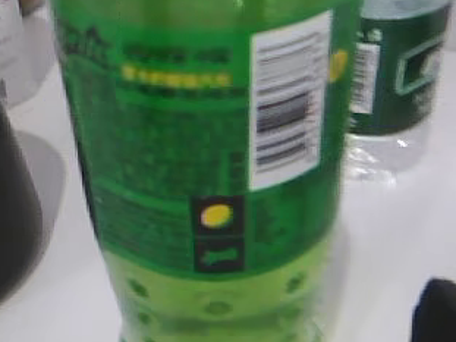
[request] How much jaw opening does the label near [211, 131] require in inches? Digits only.
[reply] 2.0
[request] please estimate depth for the label near [211, 131]
Report lengths in inches. Digits only.
[reply] 4.8
